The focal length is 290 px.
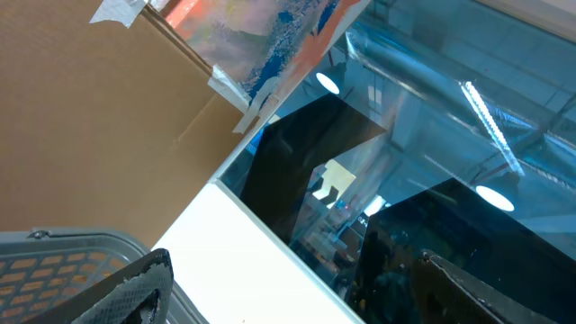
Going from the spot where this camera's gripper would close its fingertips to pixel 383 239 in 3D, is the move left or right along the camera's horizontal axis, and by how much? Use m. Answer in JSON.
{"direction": "right", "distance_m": 0.242}

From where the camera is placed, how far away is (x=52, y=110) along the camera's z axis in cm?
42.9

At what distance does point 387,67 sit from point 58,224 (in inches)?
93.27

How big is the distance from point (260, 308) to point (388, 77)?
210.0 cm

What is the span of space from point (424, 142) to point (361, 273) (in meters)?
1.67

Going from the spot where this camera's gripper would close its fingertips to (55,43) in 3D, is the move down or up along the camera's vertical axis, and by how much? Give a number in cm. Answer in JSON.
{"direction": "up", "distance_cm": 19.0}

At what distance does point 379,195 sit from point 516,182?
1.68 meters

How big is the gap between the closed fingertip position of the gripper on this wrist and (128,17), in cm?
47.8

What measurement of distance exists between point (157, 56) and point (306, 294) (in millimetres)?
634

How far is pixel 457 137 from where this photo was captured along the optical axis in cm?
209.5

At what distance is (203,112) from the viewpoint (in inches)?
26.43

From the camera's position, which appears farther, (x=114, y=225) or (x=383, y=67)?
(x=383, y=67)

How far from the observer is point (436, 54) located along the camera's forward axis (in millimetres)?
2295

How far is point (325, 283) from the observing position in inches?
29.82

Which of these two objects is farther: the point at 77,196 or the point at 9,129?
the point at 77,196

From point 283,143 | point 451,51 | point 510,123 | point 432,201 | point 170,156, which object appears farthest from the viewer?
point 451,51

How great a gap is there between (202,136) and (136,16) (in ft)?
1.06

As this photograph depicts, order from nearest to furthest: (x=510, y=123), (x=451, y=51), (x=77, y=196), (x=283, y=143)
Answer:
(x=77, y=196), (x=283, y=143), (x=510, y=123), (x=451, y=51)

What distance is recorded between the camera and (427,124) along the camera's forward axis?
7.131 ft

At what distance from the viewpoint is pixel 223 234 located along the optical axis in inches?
32.74

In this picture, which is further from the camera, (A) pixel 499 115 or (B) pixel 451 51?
(B) pixel 451 51

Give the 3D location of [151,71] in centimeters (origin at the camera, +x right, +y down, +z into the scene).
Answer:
(-24.2, -15.9, 51.0)

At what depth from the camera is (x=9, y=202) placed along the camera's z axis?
1.536 ft

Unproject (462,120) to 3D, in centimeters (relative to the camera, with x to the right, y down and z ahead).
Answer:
(125.6, -30.6, 211.6)

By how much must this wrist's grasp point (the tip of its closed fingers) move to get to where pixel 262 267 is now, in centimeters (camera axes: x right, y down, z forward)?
(-7.3, 25.0, 68.8)

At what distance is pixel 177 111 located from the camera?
24.08 inches

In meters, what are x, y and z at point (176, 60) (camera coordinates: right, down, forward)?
(-0.208, -0.187, 0.536)
